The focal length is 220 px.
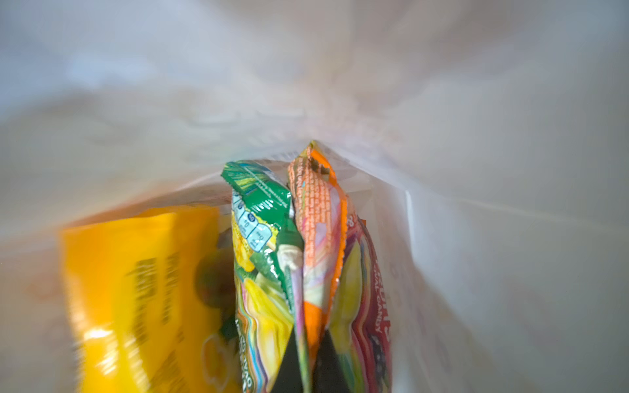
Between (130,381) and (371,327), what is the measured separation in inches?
4.33

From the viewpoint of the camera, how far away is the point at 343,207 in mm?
91

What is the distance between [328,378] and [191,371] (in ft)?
0.321

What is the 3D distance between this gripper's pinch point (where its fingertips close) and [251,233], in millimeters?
45

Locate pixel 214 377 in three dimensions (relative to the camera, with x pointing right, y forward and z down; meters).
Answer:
(-0.055, 0.126, 0.098)

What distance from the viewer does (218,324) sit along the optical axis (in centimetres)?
13.7

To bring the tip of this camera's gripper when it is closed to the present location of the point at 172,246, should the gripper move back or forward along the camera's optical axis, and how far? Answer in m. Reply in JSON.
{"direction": "forward", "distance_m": 0.025}

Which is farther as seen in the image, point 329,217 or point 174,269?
point 174,269

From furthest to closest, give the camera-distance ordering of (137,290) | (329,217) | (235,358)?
(235,358) → (137,290) → (329,217)

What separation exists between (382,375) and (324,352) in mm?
42

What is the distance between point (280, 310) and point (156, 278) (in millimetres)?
66

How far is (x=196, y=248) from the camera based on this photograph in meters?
0.133

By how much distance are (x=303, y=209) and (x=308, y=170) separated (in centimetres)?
1.9

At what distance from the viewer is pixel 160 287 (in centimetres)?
11.3

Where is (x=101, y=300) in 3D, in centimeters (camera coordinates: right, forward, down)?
(-9.8, 10.3, 4.6)

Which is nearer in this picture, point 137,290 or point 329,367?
point 329,367

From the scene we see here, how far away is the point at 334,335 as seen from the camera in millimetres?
81

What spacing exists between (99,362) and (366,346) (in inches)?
4.72

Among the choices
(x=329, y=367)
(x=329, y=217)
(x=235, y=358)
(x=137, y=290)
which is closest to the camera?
(x=329, y=367)

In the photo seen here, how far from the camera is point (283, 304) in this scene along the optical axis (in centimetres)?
10.5

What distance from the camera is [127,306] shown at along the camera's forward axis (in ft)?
0.340

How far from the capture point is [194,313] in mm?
125

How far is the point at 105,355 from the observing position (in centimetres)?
10.0

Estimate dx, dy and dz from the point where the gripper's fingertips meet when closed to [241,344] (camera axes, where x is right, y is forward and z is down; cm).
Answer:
(-3.8, 3.1, 2.9)

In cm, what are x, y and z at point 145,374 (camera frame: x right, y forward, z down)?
(-7.6, 10.2, 7.8)

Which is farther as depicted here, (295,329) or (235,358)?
(235,358)

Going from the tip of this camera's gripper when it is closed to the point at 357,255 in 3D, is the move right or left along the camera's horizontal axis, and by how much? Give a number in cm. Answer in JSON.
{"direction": "right", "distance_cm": 2.2}
